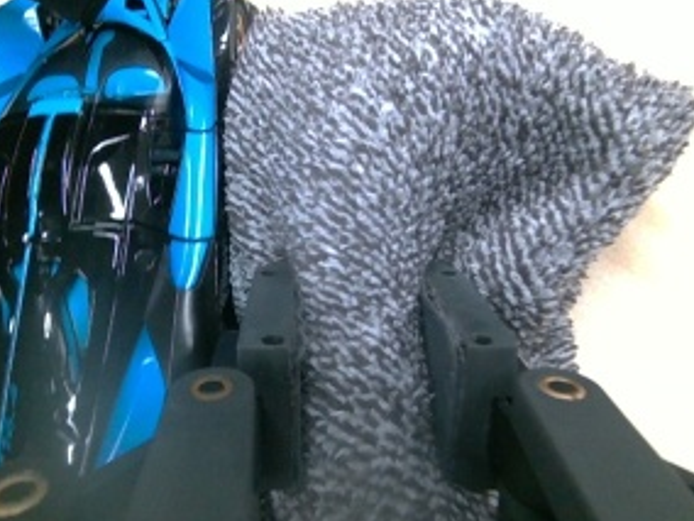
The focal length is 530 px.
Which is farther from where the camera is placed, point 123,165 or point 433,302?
point 123,165

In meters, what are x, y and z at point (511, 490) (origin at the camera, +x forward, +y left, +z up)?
(0.067, -0.021, -0.029)

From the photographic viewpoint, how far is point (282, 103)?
8.7 cm

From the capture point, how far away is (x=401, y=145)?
0.08 meters

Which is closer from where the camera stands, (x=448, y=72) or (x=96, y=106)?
(x=448, y=72)

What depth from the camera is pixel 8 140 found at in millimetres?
104

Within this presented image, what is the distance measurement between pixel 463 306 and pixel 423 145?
0.077 ft

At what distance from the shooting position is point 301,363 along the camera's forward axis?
0.239 feet

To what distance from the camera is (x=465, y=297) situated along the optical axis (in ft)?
0.25

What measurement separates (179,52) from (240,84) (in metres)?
0.03

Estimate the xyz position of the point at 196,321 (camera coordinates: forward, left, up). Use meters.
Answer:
(0.098, 0.028, -0.011)

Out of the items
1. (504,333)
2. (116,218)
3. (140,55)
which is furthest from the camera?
(140,55)

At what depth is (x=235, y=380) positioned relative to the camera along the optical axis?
0.07 metres

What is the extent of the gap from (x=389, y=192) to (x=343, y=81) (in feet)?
0.07

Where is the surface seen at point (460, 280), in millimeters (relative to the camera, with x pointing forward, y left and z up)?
(81, -17, -3)

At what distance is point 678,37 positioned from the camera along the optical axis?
14.2 centimetres

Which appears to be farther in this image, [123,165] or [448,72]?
[123,165]

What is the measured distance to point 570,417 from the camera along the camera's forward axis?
6.4cm

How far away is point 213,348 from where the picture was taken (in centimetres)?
9.9

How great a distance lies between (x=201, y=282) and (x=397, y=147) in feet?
0.16

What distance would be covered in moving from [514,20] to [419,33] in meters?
0.02

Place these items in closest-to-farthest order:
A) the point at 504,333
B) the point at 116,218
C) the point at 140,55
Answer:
1. the point at 504,333
2. the point at 116,218
3. the point at 140,55

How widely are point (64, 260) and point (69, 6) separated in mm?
64
